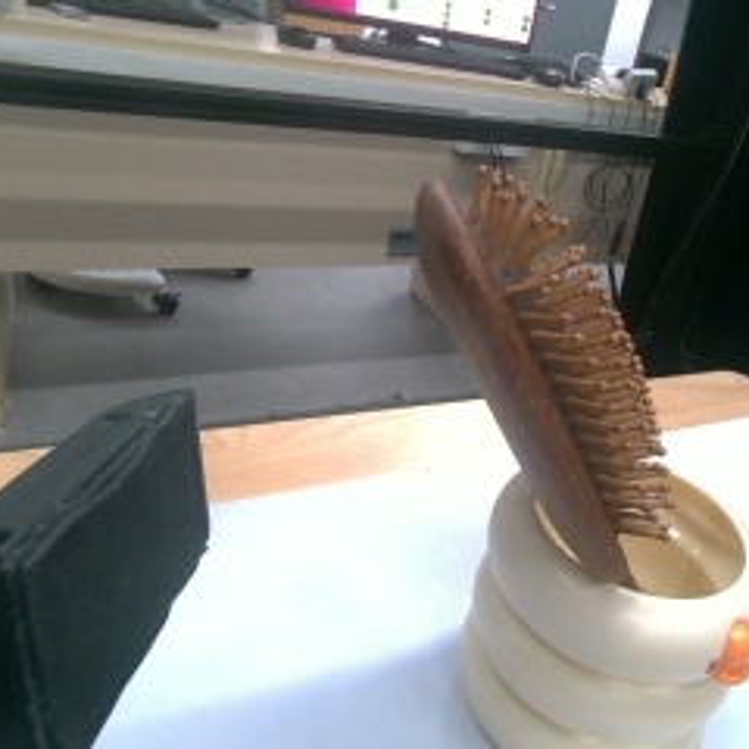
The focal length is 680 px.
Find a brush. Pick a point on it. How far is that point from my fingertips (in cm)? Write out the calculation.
Where the fingertips would meet: at (502, 419), depth ≈ 11.4 cm
Brush: at (522, 304), depth ≈ 16.0 cm
Forward = object depth - fingertip depth = 16.0 - 11.4 = 4.6 cm
Right of the fingertips ≈ 0.9 cm
Down from the fingertips ≈ -2.4 cm
Straight-line distance = √(forward² + right² + down²) = √(4.6² + 0.9² + (-2.4)²) = 5.3 cm
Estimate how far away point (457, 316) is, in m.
0.163
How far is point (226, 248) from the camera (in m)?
1.372
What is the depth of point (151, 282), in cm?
178.2
